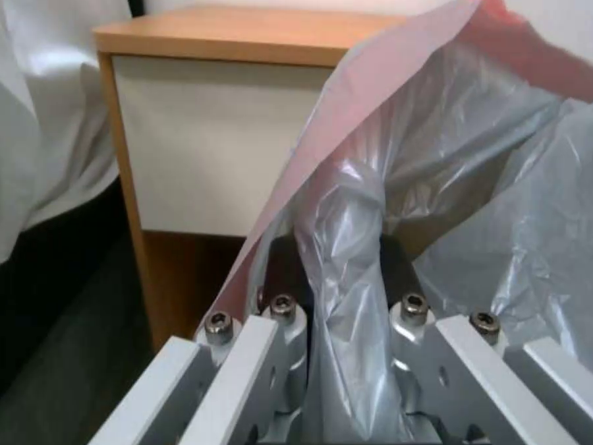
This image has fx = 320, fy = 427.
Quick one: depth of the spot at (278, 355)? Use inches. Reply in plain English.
Along the camera's viewing axis, the spot at (278, 355) is 3.4 in out.
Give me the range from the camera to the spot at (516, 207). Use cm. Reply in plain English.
From the viewpoint of this photo, the spot at (516, 207) is 15.0 cm away.
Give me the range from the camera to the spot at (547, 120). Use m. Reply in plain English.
Looking through the camera, the spot at (547, 120) is about 0.144 m away.
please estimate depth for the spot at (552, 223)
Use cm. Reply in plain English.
The spot at (552, 223) appears at a camera distance of 14.5 cm.
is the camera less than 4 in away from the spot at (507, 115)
No.
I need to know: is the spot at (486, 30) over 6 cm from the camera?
Yes.
